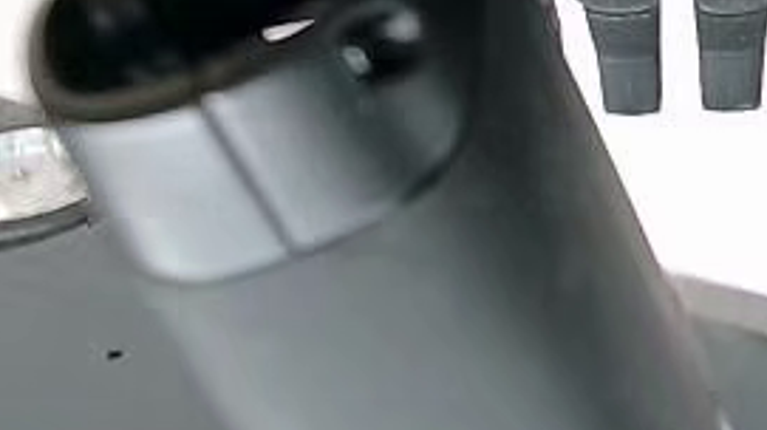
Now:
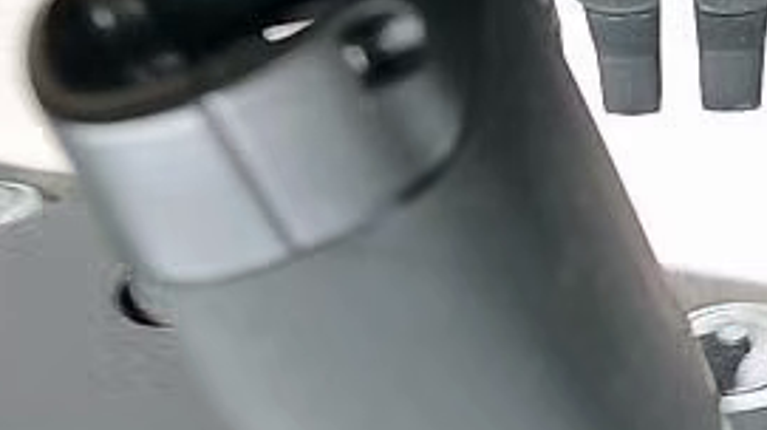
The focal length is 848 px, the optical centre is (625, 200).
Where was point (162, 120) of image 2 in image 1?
on the gripper
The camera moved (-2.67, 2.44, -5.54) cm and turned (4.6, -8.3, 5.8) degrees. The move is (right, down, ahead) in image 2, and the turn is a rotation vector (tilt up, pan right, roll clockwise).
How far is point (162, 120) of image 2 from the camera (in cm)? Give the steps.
Match in image 1: it moves with the camera, so can't triangulate
Depth ≈ 5.0 cm
